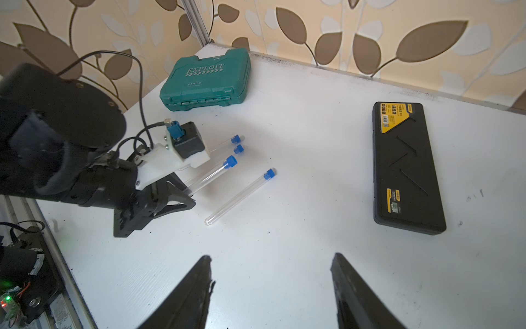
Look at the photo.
- How far would my fingertips travel in a straight line to get to the test tube @ (263, 178)? Round it.
- 12 inches
- Are the gripper fingertips closer than 5 inches to the blue stopper @ (231, 161)? Write 1 for yes and 0 for no.
- 0
